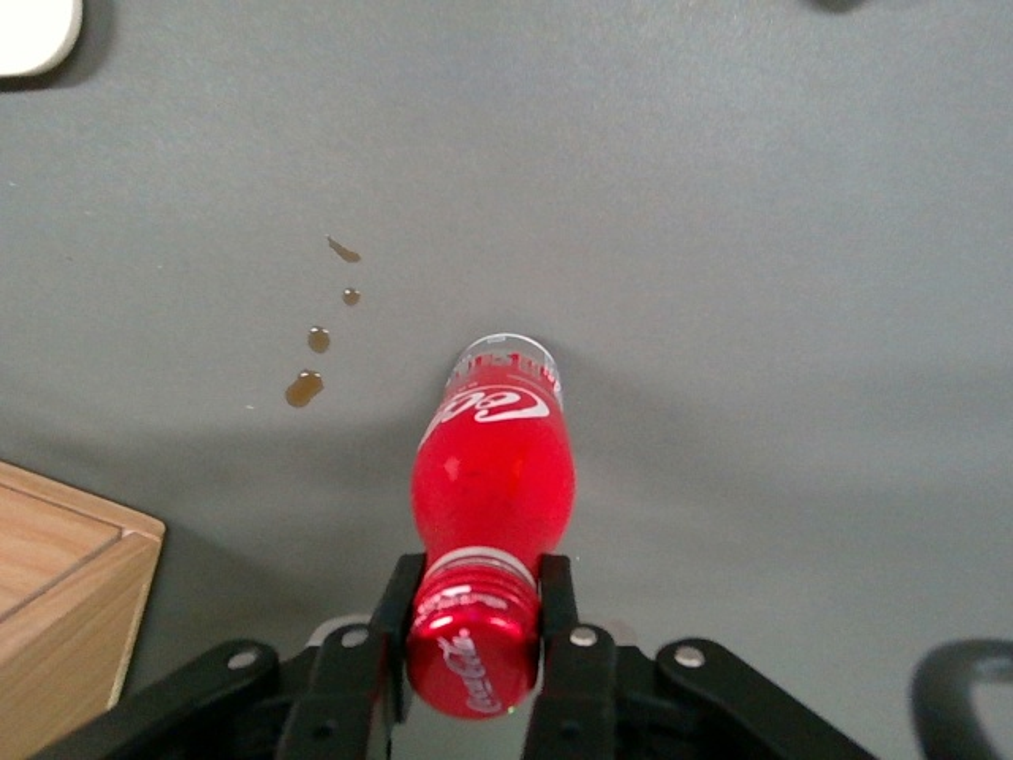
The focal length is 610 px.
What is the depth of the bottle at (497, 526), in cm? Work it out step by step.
Actual span ≈ 4.2 cm
Endpoints: (417, 524), (564, 528)
Apparent span = sqrt((564 - 417)^2 + (528 - 524)^2) = 147 px
Depth = focal length * actual span / apparent span = 610 * 4.2 / 147 = 17.4 cm
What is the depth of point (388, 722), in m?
0.12
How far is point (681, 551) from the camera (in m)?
0.33
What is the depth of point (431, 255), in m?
0.29
